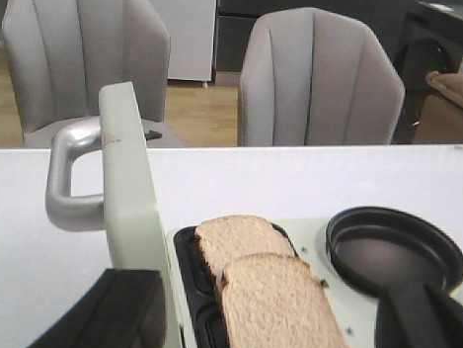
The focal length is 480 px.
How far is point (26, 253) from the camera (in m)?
0.590
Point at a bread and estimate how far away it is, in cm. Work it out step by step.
Position in the image: (286, 341)
Endpoints: (227, 327), (332, 312)
Size in pixels = √((332 - 227)² + (327 - 312)²) = 106 px
True size ≈ 10.1 cm
Depth = focal length × true size / size in pixels = 480 × 10.1 / 106 = 45.7 cm
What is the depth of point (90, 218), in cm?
30.8
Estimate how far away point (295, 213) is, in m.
0.749
